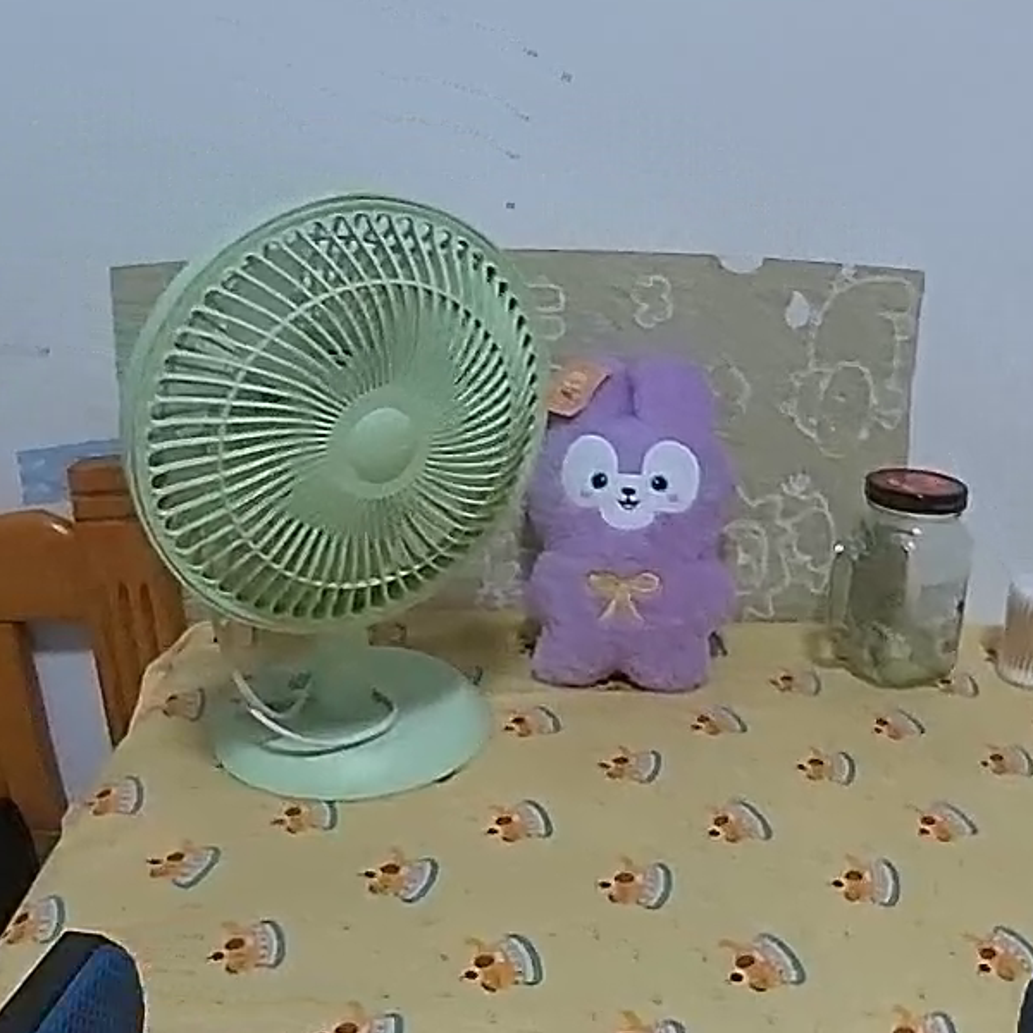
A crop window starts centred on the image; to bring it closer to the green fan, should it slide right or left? left
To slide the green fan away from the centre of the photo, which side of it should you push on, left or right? right
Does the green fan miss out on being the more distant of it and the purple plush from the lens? yes
